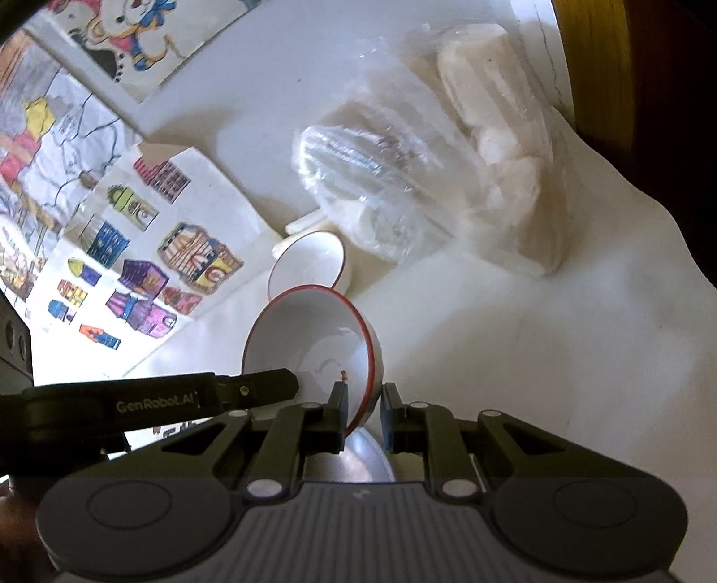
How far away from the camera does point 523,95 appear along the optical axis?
162mm

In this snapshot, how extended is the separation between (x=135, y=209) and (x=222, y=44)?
19.5 centimetres

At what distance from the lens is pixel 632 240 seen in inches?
7.49

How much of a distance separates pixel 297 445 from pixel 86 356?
0.594 metres

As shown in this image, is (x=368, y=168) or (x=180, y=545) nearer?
(x=180, y=545)

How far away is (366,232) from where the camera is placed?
0.266 m

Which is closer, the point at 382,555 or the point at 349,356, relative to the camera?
the point at 382,555

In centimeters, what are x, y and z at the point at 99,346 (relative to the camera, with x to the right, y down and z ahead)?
(-43.7, 6.7, 42.3)

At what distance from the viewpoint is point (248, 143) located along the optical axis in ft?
0.917

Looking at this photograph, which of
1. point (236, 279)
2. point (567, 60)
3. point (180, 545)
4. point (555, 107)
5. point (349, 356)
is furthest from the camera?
point (236, 279)

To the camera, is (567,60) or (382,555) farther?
(567,60)

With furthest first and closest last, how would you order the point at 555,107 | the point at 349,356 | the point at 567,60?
the point at 555,107
the point at 567,60
the point at 349,356

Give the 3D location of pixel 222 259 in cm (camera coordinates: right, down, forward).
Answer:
(-16.8, -5.7, 37.5)

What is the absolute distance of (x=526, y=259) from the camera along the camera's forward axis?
19.3 centimetres

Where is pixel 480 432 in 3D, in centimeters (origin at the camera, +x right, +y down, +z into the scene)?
(3.3, 3.5, 8.3)

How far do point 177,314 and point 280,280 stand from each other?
207mm

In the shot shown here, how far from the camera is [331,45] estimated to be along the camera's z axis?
8.73 inches

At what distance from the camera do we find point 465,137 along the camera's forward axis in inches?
6.64

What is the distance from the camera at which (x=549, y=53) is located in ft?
0.716

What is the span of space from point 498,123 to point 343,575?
0.712ft

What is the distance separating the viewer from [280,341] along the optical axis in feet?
0.584

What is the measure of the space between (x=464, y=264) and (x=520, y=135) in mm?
122

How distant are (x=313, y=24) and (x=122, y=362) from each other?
576 millimetres
